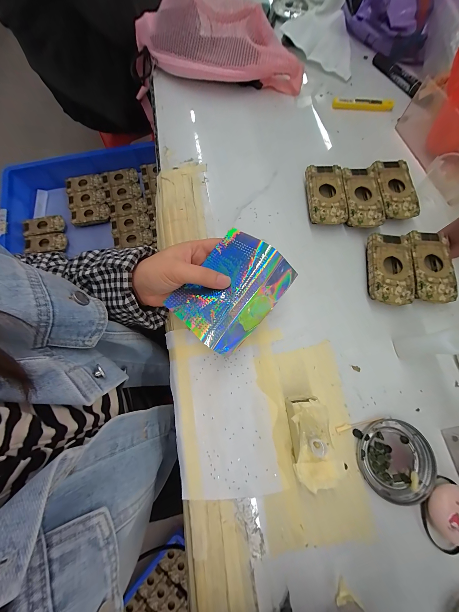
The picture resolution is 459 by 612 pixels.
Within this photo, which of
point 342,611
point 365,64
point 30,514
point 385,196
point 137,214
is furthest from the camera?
point 137,214

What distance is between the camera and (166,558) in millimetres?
801

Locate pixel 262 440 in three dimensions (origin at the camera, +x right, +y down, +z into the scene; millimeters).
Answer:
(38, 153, 255)

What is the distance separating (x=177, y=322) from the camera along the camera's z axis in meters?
0.290

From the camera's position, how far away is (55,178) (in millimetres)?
614

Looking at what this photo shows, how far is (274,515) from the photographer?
235mm

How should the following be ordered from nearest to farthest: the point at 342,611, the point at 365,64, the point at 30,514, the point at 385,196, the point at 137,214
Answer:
the point at 30,514, the point at 342,611, the point at 385,196, the point at 365,64, the point at 137,214

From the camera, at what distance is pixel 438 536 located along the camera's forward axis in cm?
23.0

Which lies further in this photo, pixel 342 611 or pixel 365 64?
pixel 365 64

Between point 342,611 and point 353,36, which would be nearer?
point 342,611

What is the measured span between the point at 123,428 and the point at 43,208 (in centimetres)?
71.2

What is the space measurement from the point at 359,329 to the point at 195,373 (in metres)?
0.216

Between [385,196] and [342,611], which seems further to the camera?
[385,196]

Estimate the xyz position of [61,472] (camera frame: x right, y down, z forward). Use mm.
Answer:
(-116, 114, 154)

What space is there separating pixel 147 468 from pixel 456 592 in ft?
1.071

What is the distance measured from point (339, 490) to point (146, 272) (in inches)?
12.26

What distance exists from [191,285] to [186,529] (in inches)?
10.10

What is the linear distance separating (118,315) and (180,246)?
0.110 metres

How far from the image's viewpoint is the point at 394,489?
9.50 inches

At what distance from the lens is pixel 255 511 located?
23.6 centimetres

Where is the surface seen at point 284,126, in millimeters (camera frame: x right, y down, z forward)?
(103, -340, 425)

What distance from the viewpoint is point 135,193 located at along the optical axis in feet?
2.013

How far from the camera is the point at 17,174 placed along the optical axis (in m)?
0.583
